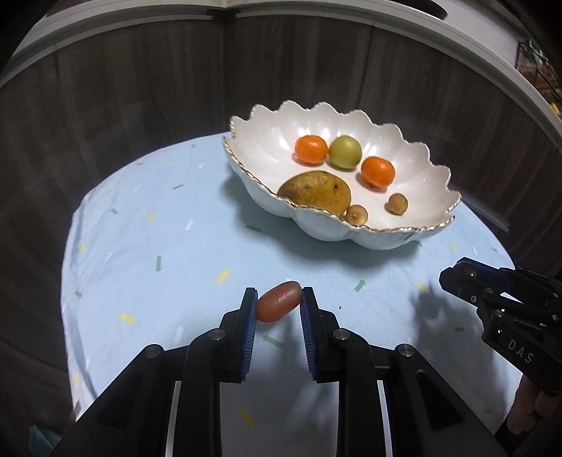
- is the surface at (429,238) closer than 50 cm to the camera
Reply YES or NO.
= YES.
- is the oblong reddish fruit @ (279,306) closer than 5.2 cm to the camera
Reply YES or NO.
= NO.
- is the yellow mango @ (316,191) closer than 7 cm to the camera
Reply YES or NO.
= NO.
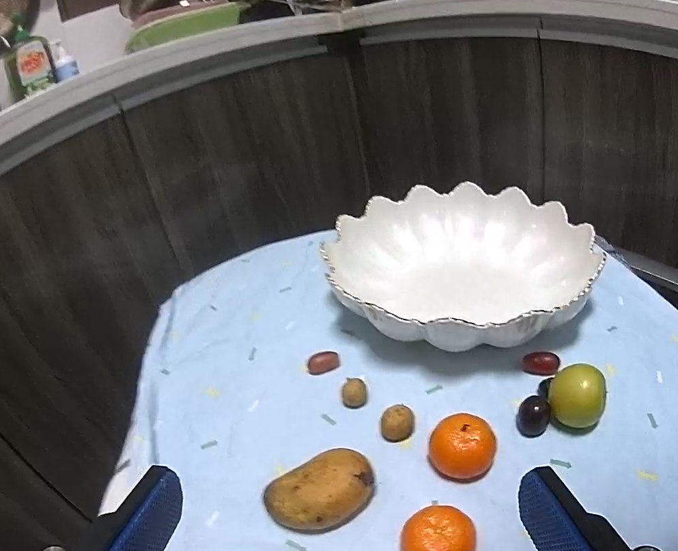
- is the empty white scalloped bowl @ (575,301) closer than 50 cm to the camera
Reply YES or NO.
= YES.
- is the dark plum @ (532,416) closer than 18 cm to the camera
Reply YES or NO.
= NO.
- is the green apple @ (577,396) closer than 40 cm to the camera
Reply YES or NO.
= YES.
